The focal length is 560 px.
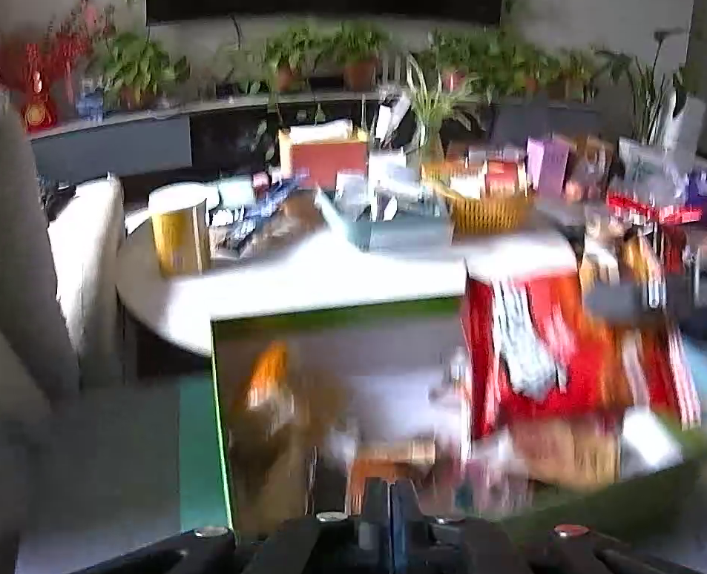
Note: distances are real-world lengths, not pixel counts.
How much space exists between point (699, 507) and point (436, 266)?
22.32 inches

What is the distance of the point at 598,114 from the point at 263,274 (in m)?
2.525

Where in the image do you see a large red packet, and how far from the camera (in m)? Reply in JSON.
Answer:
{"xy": [561, 356], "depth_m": 0.235}

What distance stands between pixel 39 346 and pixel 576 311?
1.464ft

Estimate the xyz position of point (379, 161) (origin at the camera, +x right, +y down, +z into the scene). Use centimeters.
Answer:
(4.6, -23.2, 100.4)

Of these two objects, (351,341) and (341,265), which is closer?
(351,341)

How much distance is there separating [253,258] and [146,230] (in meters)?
0.251

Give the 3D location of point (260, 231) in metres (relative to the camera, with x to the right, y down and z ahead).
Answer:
(-0.152, -0.092, 0.900)

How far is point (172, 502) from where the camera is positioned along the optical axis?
1.046 feet

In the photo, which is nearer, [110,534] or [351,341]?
[110,534]

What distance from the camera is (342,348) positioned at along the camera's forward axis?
419mm

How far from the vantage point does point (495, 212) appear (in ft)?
3.075

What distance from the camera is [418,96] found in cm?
111.9

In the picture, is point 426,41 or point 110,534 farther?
point 426,41

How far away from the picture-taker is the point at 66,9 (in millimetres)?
1847

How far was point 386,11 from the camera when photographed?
7.497 ft

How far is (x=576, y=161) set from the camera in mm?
2502

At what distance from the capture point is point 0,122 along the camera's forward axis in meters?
0.339
